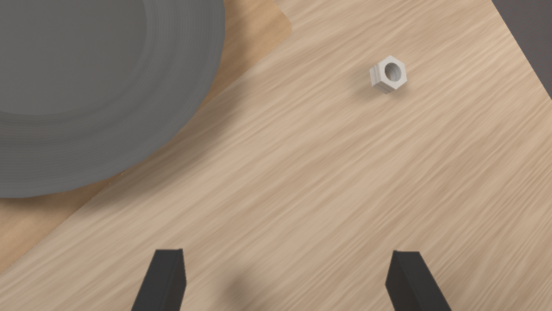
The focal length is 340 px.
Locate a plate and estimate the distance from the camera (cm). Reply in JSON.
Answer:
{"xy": [98, 85], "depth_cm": 16.2}

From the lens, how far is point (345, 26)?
0.22 meters

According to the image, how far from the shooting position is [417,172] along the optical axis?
0.22 meters

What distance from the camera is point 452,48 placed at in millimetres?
245

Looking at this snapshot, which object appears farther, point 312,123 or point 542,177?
point 542,177

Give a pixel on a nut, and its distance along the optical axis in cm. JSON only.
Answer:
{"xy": [392, 70], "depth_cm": 22.0}

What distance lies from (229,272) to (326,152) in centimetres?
8.5

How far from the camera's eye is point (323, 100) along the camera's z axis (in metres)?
0.20

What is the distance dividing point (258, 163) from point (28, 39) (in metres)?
0.12

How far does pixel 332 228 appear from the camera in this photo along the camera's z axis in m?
0.20

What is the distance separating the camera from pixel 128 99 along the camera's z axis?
6.36 inches

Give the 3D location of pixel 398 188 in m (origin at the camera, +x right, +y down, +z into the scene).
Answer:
(0.076, 0.021, 0.213)

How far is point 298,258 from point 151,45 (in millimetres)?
134

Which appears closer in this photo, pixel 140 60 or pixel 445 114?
pixel 140 60

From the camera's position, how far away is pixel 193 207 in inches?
6.77

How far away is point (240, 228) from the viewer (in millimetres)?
178

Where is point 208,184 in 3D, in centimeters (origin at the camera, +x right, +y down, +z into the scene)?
(-3.5, 1.5, 17.6)

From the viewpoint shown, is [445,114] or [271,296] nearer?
[271,296]
